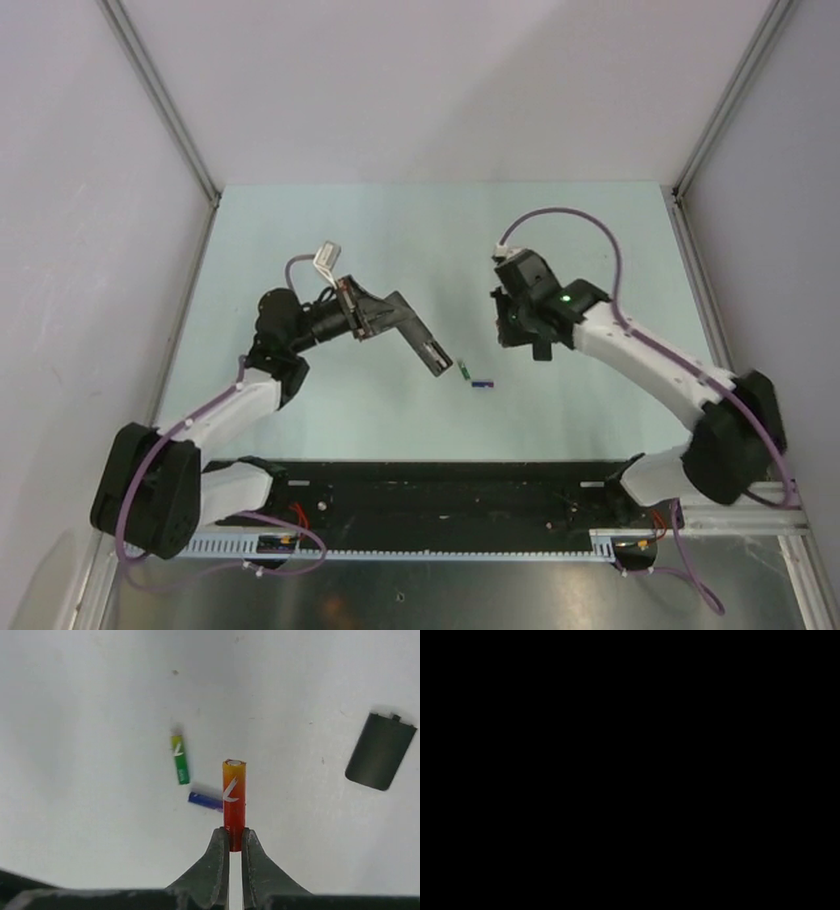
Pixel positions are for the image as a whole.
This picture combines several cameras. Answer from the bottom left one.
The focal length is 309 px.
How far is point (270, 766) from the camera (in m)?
0.267
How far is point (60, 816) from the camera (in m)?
0.309
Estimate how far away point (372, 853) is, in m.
0.278
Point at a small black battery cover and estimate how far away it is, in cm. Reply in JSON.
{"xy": [381, 749], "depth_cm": 24.6}
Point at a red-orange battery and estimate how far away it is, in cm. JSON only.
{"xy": [233, 800], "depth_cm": 13.6}
